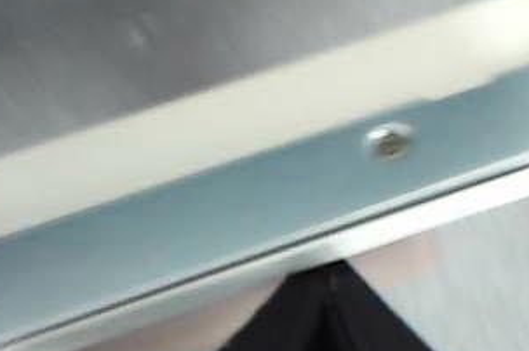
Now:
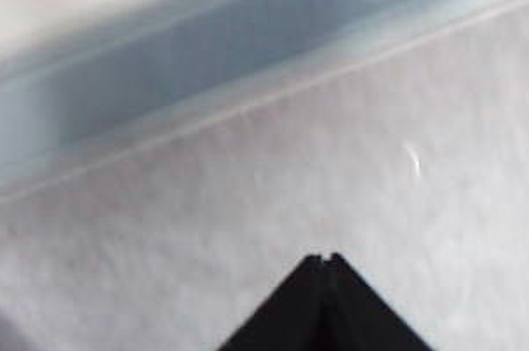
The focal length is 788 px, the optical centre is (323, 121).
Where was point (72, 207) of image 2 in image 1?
out of view
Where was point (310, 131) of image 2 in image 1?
out of view
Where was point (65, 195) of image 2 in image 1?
out of view
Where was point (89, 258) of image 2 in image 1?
out of view
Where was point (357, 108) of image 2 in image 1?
out of view
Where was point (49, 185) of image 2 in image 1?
out of view
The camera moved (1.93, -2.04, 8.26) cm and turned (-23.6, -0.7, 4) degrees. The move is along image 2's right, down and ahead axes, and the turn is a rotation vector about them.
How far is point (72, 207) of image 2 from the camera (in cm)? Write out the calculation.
In image 1: out of view, so can't triangulate
Depth by eye: about 21.5 cm
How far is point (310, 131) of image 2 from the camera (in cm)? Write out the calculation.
In image 1: out of view, so can't triangulate
Depth by eye: about 20.9 cm
